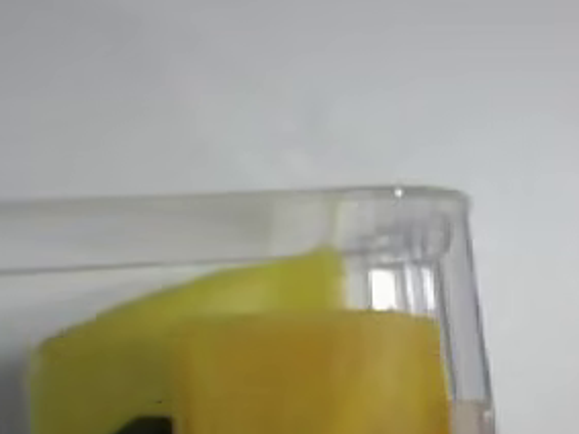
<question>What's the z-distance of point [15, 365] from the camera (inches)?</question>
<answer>Somewhere near 7.6 in.</answer>
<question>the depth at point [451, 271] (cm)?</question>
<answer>The camera is 19.7 cm from point [451, 271].</answer>
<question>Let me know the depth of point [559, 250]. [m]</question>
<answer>Roughly 0.199 m.</answer>
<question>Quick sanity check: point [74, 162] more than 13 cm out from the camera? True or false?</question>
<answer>True</answer>
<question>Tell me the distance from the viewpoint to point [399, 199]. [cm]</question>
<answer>I'd say 19.8 cm.</answer>
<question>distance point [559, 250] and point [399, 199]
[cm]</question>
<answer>Roughly 3.4 cm.</answer>
